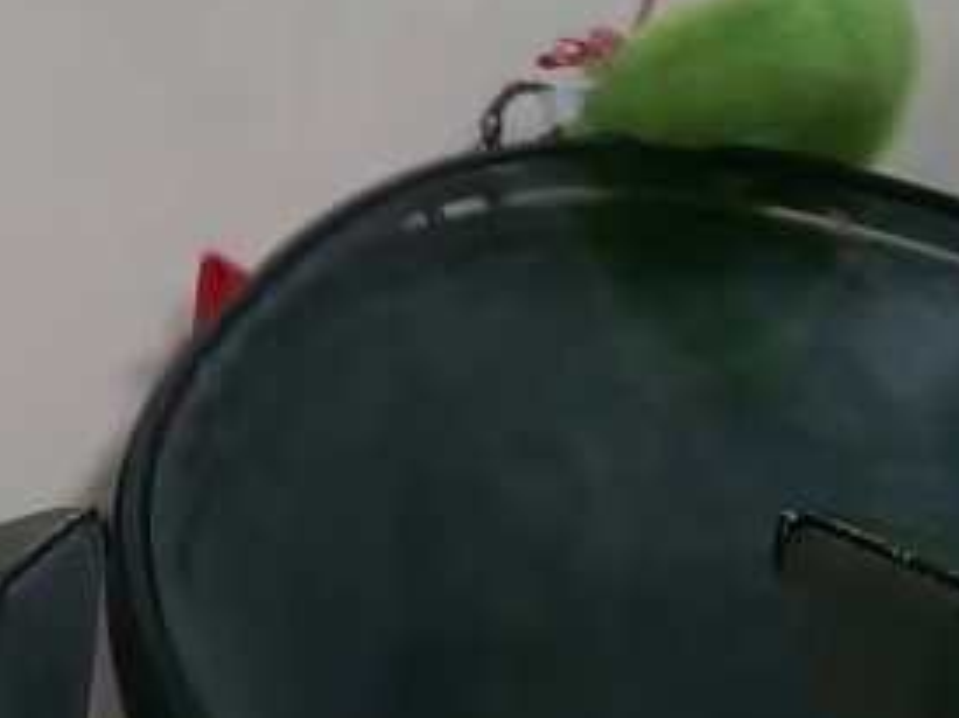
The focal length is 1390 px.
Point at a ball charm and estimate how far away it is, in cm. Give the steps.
Location: (750, 50)
Opposite edges: (634, 29), (920, 59)
Size in the image = √((920 - 634)² + (59 - 29)²) = 288 px
Real size ≈ 5.2 cm
Depth = focal length × real size / size in the image = 1390 × 5.2 / 288 = 25.1 cm
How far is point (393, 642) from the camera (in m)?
0.18
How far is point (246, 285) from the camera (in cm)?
22.4
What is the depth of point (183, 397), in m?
0.20
